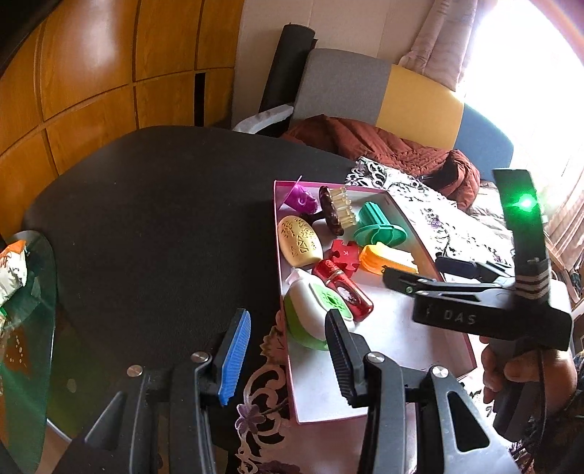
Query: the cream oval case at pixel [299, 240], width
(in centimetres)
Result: 4.2 cm
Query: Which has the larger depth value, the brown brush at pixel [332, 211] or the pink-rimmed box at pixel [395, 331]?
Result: the brown brush
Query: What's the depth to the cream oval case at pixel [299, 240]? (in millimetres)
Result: 235 mm
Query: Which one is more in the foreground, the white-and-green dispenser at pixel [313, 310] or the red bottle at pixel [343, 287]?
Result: the white-and-green dispenser
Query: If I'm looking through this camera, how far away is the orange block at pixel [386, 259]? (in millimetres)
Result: 232 mm
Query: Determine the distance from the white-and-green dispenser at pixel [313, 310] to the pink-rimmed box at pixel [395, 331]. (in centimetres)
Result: 11.3 cm
